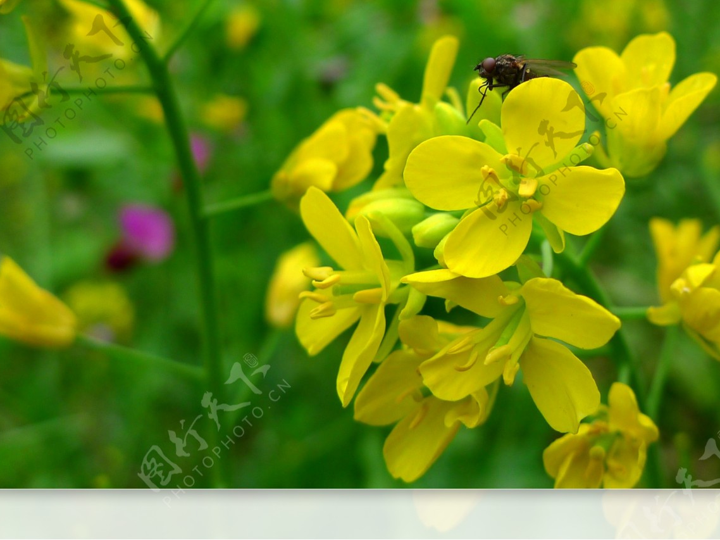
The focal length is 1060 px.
Q: Compute the depth of the fly on flower at (514, 72) in camera coordinates. Report lengths in mm. A rough figure will do. Digits only.
A: 93
Q: How far would I have to move to get from the fly on flower at (514, 72) to the blurred yellow flower at (345, 290) in a straight line? Report lengths in mm. A rough figure will do. Digits only.
A: 24
Q: I'd like the distance from the camera to the yellow rapeseed flower at (515, 178). Report lengths in mm. A rough figure will do. Digits only.
A: 88
Q: Any idea how far the yellow rapeseed flower at (515, 178) is from the flower cluster at (490, 256)? Report lengths in mm. A rough figure will do. Digits only.
A: 8
Q: Tell me the distance from the viewpoint to pixel (393, 386). Report lengths in mm. A rough figure will do. Digits only.
A: 92
Q: How far are pixel (393, 386) and pixel (606, 442) from each other? Report lengths in mm. A rough figure will do. Digits only.
A: 20
Q: Find the real distance, not the image one, between pixel (653, 129) and pixel (515, 303). Report lengths in mm. A rough figure will do. Digits only.
A: 20
